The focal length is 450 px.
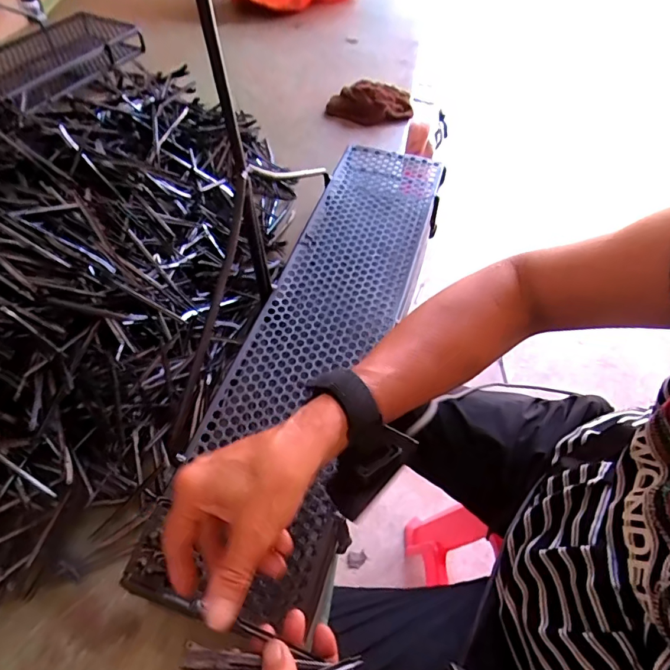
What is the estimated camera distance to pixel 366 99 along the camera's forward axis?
31.17 inches

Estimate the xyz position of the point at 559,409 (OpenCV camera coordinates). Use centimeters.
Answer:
(27.5, 9.1, 55.4)

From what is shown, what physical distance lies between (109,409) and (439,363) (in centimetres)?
32.4

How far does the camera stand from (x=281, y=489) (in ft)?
0.865

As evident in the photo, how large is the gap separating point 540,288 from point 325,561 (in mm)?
266

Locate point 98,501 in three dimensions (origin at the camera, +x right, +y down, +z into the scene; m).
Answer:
(-0.224, 0.158, 0.429)

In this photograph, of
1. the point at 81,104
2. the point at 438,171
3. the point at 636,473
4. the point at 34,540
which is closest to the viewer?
the point at 636,473

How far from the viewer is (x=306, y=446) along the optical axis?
27.3 centimetres

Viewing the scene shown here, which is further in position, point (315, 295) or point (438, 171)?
point (438, 171)

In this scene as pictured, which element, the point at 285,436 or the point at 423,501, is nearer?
the point at 285,436

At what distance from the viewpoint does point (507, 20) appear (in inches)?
27.12

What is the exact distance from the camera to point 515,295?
338 mm

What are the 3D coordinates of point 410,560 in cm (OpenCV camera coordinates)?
(15.4, 46.1, 92.2)

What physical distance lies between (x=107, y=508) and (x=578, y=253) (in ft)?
1.495

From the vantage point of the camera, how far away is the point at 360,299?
49.4cm

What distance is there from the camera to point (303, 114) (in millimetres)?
809

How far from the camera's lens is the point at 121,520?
1.408 ft

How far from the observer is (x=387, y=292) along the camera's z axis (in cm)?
50.0

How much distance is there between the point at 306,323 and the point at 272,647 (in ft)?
0.952

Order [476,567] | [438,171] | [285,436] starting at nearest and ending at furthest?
[285,436]
[438,171]
[476,567]

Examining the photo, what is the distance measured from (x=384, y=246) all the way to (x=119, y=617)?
0.456 meters

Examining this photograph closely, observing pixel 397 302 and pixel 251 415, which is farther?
pixel 397 302

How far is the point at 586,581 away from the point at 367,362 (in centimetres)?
24.8
